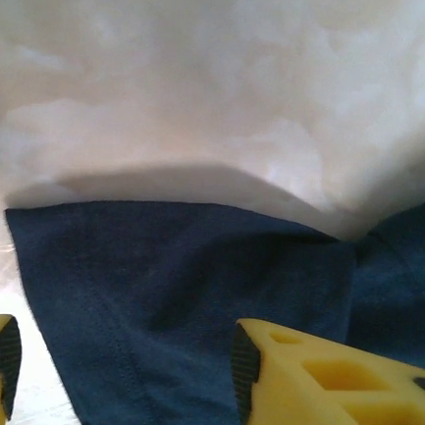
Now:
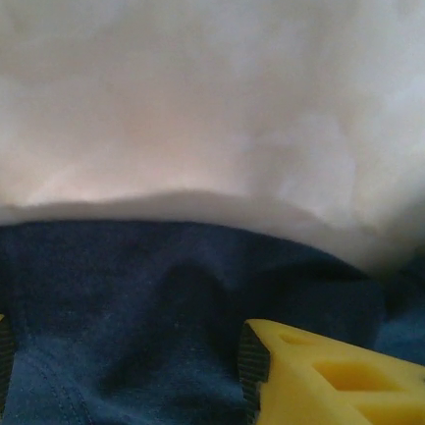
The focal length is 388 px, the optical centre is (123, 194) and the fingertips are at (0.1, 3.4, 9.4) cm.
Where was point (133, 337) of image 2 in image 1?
[171, 290]
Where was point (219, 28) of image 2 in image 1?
[213, 65]
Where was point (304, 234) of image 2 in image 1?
[292, 212]
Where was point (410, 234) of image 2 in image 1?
[373, 210]
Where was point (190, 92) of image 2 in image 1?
[198, 107]
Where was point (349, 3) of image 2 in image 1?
[299, 44]
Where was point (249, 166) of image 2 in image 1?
[243, 158]
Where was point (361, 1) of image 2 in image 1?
[307, 43]
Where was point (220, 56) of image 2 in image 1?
[216, 82]
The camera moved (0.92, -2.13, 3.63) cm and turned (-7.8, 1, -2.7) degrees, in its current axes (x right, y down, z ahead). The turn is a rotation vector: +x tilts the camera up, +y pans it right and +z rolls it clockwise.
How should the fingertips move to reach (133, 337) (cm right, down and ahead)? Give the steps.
In image 1: (171, 290)
Lens distortion: small
Without the rotation = (171, 290) rotated by (7.8, -1, 2.7) degrees = (160, 237)
Shift in y = 237 - 337 = -100 px
Pixels from centre = 237 - 194 = 43 px
Depth = (focal length * move down - pixels from centre * move ahead) / shift = (388 * (-2.13) - 43 * 3.63) / (-100) = (-826.44 - 156.09) / (-100) = -982.53 / (-100) = 9.8 cm
Right of the camera = (x - centre x) * depth / focal length = (133 - 123) * 9.8 / 388 = 0.3 cm
Down from the camera = (y - centre y) * depth / focal length = (337 - 194) * 9.8 / 388 = 3.6 cm
Offset = (right, down, depth) - fingertips = (0.3, 3.6, 9.8) - (0.1, 3.4, 9.4) = (0.2, 0.2, 0.4) cm
If I closed now, would that point be between the fingertips? yes
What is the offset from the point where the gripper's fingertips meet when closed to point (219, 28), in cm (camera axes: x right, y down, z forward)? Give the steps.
In image 1: (213, 65)
Lens distortion: small
Without the rotation = (213, 65) rotated by (7.8, -1, 2.7) degrees = (218, 8)
Shift in y = 8 - 28 = -20 px
Pixels from centre = 8 - 194 = -186 px
Depth = (focal length * move down - pixels from centre * move ahead) / shift = (388 * (-2.13) - (-186) * 3.63) / (-20) = (-826.44 - (-675.18)) / (-20) = -151.26 / (-20) = 7.6 cm
Right of the camera = (x - centre x) * depth / focal length = (219 - 123) * 7.6 / 388 = 1.9 cm
Down from the camera = (y - centre y) * depth / focal length = (28 - 194) * 7.6 / 388 = -3.3 cm
Offset = (right, down, depth) - fingertips = (1.9, -3.3, 7.6) - (0.1, 3.4, 9.4) = (1.8, -6.7, -1.8) cm
If I closed now, would that point be between the fingertips? no
